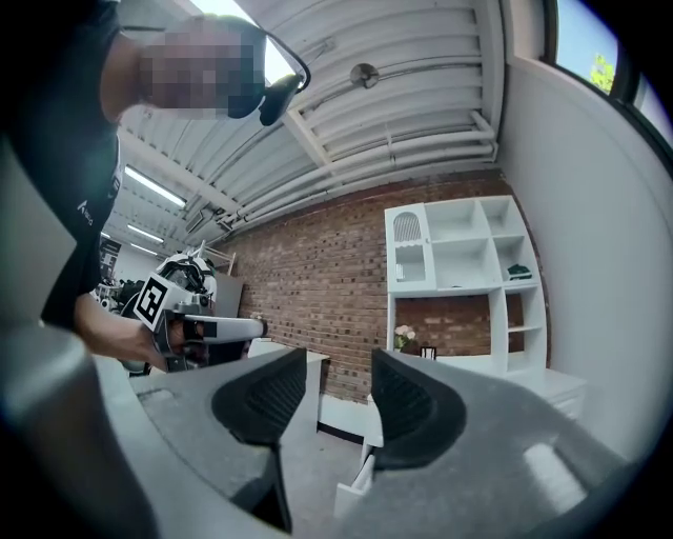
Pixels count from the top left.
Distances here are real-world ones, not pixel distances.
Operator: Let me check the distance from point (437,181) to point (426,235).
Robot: 97 cm
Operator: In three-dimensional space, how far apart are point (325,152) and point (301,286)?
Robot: 170 cm
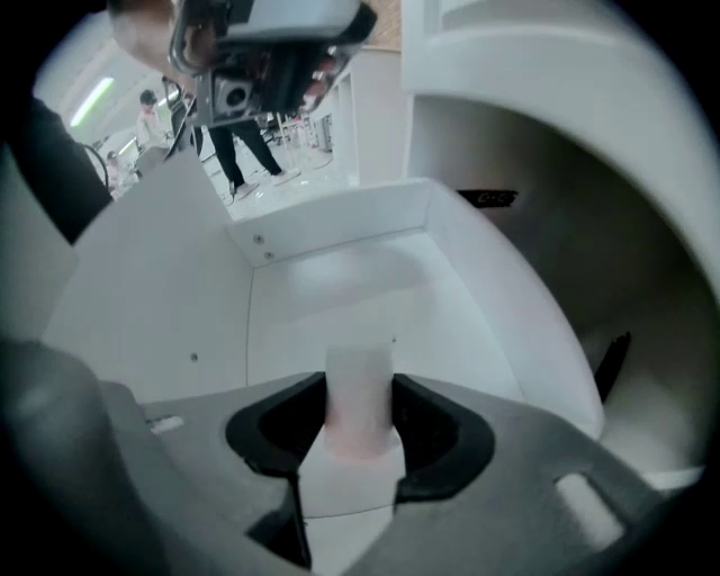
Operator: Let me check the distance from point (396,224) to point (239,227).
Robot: 21 cm
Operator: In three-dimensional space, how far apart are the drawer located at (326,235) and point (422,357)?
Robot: 19 cm
